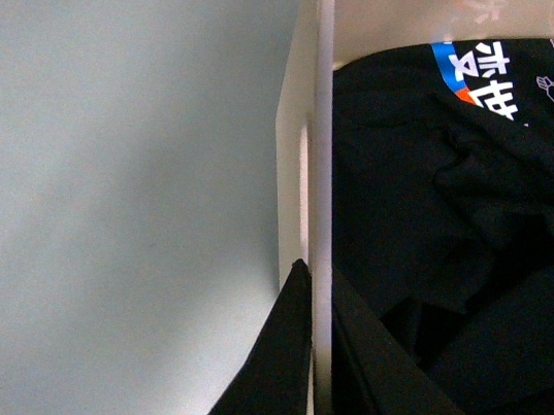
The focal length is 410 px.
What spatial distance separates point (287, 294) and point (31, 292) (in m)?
0.31

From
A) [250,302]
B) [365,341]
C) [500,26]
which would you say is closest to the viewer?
[365,341]

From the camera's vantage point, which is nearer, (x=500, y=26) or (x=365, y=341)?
(x=365, y=341)

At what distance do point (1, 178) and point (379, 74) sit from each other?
0.30 meters

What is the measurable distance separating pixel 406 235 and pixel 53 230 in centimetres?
26.8

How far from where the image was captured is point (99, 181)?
12.88 inches

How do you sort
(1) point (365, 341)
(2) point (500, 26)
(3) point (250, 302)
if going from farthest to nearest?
1. (3) point (250, 302)
2. (2) point (500, 26)
3. (1) point (365, 341)

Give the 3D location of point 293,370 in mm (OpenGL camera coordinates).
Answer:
(3, -26, -65)

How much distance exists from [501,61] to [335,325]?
280mm

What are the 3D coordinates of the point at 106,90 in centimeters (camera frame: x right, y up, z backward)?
(-14.0, 9.7, -33.3)

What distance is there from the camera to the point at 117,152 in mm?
330

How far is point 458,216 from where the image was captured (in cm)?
28.0

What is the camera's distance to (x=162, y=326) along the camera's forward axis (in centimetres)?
32.3

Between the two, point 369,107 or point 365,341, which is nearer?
point 365,341

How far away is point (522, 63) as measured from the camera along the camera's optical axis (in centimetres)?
28.2

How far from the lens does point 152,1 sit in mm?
341

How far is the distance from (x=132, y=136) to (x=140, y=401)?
8.22 inches

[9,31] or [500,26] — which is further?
[9,31]

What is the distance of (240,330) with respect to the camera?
32.7cm

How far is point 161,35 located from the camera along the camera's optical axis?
0.34 meters

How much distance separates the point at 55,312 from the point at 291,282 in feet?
0.98

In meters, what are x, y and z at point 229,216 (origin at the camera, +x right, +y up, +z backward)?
(-0.038, -0.007, -0.331)

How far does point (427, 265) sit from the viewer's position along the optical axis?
278 mm
